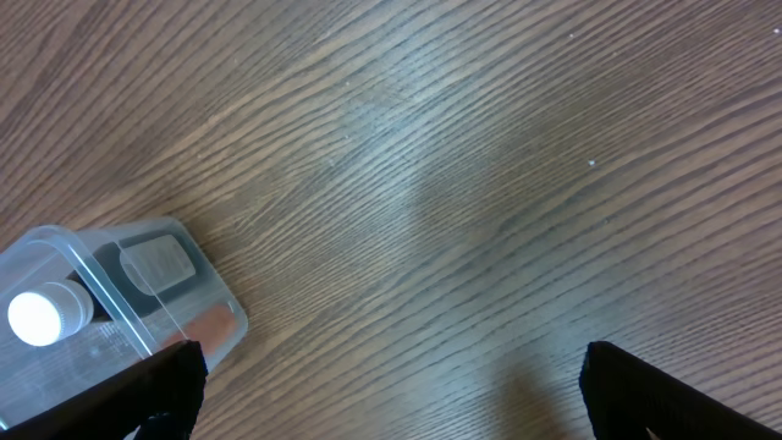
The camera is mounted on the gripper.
(1) Euclidean distance, fingertips → the white cap?
Solution: 20.0 centimeters.
